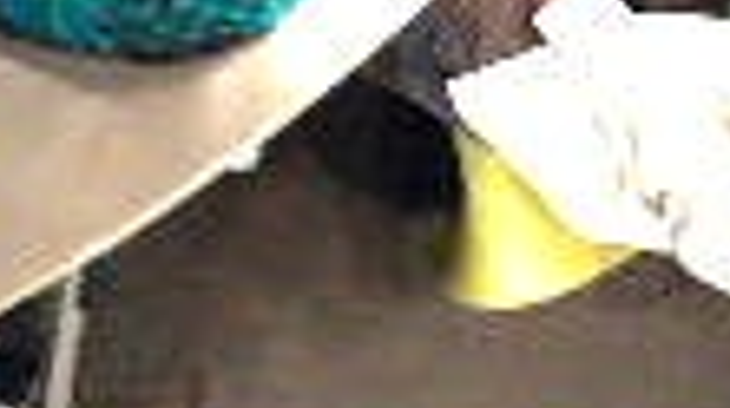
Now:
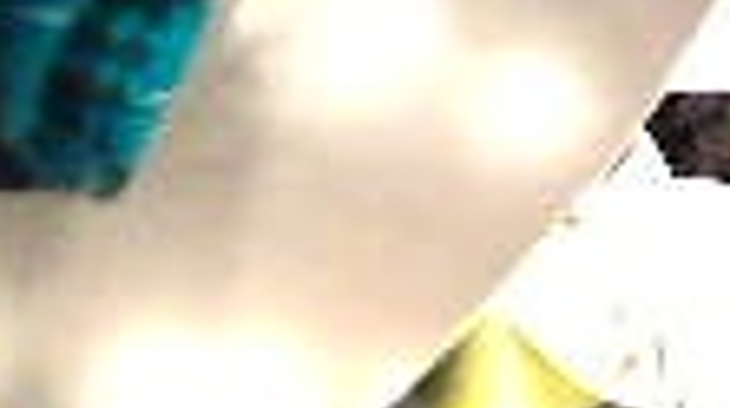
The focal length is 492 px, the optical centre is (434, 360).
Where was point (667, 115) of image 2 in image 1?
out of view
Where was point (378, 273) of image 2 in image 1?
out of view
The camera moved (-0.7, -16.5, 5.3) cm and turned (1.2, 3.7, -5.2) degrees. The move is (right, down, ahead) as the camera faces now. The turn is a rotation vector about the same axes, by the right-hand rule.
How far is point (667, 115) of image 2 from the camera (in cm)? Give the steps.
Same point in image 1: out of view, so can't triangulate
Estimated depth: about 39.9 cm
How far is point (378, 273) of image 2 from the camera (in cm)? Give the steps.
Same point in image 1: out of view, so can't triangulate
Estimated depth: about 13.4 cm
